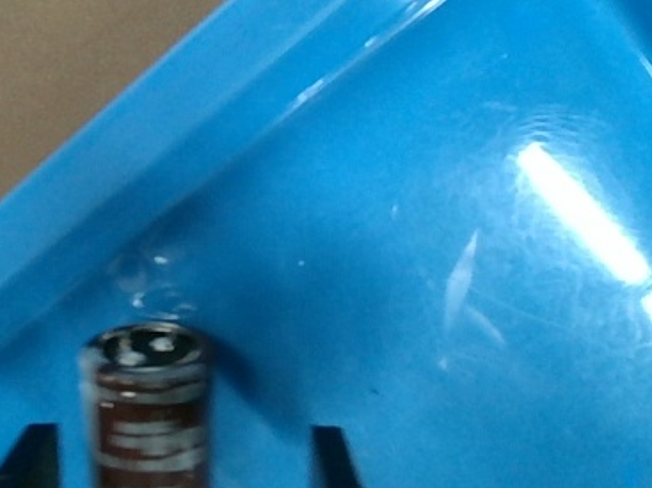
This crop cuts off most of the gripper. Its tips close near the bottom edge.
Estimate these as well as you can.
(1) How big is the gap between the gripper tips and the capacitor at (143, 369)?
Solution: 37 millimeters
